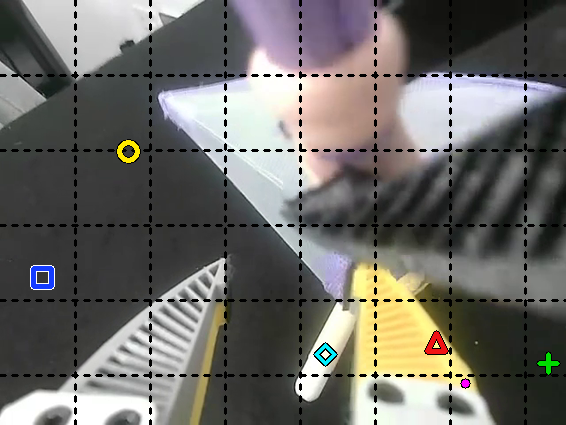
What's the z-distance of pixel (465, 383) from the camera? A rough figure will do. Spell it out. Eight centimetres
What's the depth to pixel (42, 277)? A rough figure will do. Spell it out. Twenty-eight centimetres
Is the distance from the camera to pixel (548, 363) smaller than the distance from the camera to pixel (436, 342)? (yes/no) No
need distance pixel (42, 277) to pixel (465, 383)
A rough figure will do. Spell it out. Twenty-eight centimetres
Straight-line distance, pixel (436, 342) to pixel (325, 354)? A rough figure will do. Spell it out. Eleven centimetres
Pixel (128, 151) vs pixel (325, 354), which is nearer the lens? Pixel (325, 354)
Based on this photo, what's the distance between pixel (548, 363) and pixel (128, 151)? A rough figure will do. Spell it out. Thirty-two centimetres
